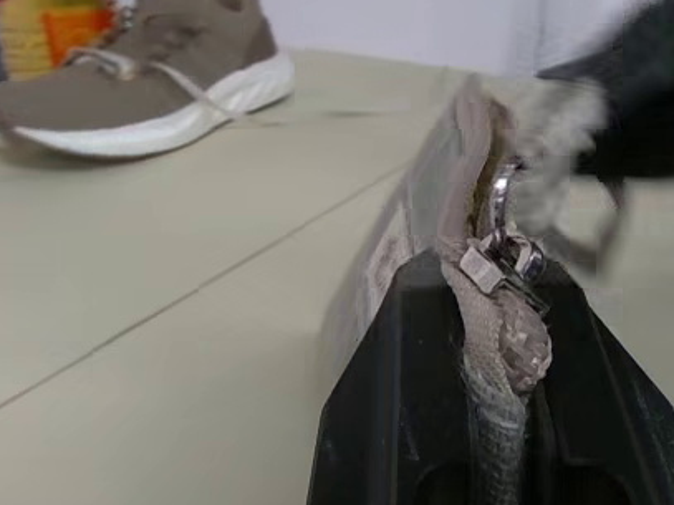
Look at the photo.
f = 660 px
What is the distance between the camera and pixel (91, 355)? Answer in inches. 11.0
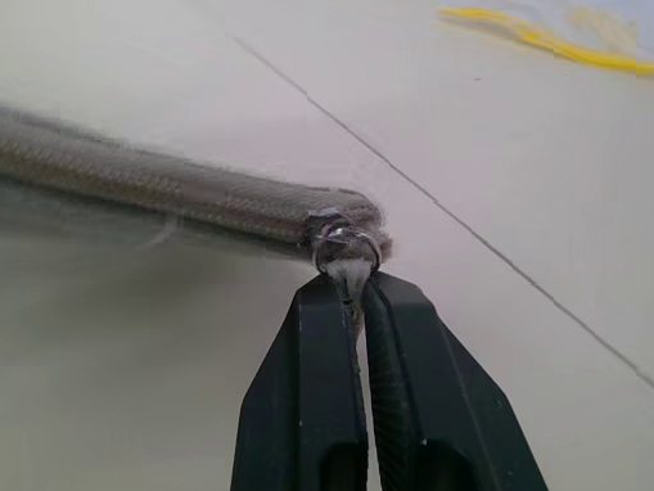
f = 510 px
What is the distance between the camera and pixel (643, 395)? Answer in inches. 7.7
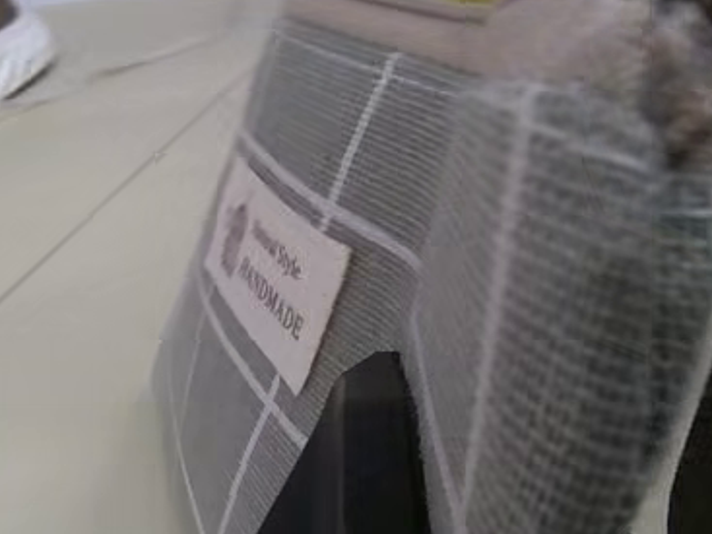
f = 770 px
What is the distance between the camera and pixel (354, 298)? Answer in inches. 4.3
